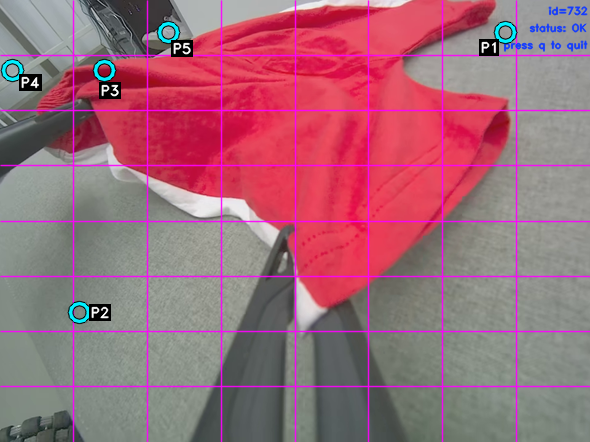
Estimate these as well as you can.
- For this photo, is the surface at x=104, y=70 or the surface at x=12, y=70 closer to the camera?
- the surface at x=104, y=70
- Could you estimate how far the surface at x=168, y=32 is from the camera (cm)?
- ~177.8 cm
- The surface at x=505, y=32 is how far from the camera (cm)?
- ~21.8 cm
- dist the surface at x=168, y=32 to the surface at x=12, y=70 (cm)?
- ~180.3 cm
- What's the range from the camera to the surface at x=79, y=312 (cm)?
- ~19.1 cm
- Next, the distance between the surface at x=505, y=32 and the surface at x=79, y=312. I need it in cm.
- ~35.9 cm
